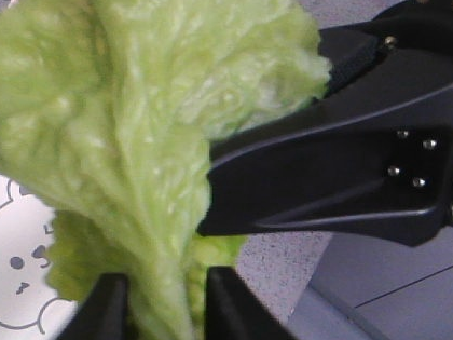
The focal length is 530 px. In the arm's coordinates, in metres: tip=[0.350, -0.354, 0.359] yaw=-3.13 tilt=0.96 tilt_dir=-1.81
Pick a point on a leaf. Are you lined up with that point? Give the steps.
Leaf: pixel (142, 98)
Spot straight below the gripper: (163, 305)
Gap right in the picture ≈ -0.014 m
Gap up in the picture ≈ 0.037 m
Picture right, in the arm's axes = (cos(yaw), sin(yaw)) = (cos(-3.13), sin(-3.13)) = (-1.000, -0.012)
Picture up, in the arm's axes = (-sin(yaw), cos(yaw)) = (0.012, -1.000)
Move = gap right · picture right + gap up · picture up = -0.014 · (-1.000, -0.012) + 0.037 · (0.012, -1.000) = (0.014, -0.037) m
Target = tip + move = (0.350, -0.354) + (0.014, -0.037) = (0.364, -0.391) m
Length of the move = √(0.014² + (-0.037)²) = 0.040 m
Lined up (within 0.02 m)? 0.040 ≥ 0.02, so no
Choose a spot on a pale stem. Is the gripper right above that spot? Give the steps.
Pale stem: pixel (165, 291)
Spot straight below the gripper: (163, 305)
Gap right in the picture ≈ -0.003 m
Gap up in the picture ≈ 0.000 m
Picture right, in the arm's axes = (cos(yaw), sin(yaw)) = (cos(-3.13), sin(-3.13)) = (-1.000, -0.012)
Picture up, in the arm's axes = (-sin(yaw), cos(yaw)) = (0.012, -1.000)
Move = gap right · picture right + gap up · picture up = -0.003 · (-1.000, -0.012) + 0.000 · (0.012, -1.000) = (0.003, 0.000) m
Target = tip + move = (0.350, -0.354) + (0.003, 0.000) = (0.353, -0.354) m
Length of the move = √(0.003² + 0.000²) = 0.003 m
Lined up (within 0.02 m)? 0.003 < 0.02, so yes
